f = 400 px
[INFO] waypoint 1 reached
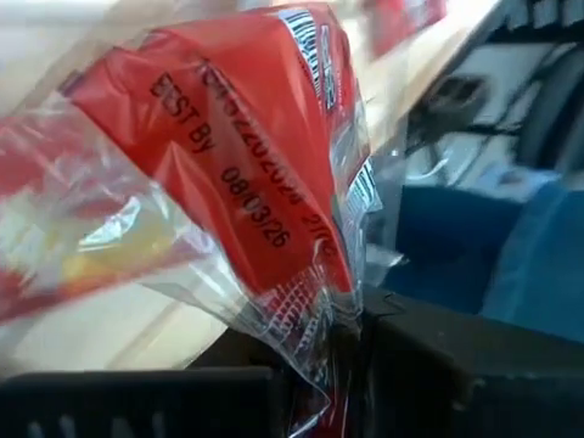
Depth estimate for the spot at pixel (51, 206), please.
about 20.0 cm

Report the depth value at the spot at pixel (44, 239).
about 20.3 cm

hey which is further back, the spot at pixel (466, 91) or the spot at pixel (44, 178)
the spot at pixel (466, 91)

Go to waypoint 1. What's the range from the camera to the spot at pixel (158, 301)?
about 29.2 cm

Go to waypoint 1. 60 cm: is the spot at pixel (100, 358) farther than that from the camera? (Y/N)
N

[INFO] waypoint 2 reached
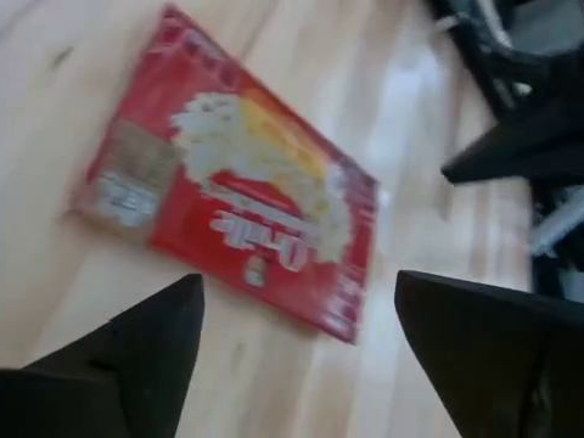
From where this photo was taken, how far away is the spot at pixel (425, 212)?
about 37.7 cm

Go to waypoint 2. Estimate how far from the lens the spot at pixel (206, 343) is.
about 17.9 cm

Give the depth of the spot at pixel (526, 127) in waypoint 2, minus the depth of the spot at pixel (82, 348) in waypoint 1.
-6.2 cm

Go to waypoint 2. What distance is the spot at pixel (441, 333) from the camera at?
about 8.4 cm

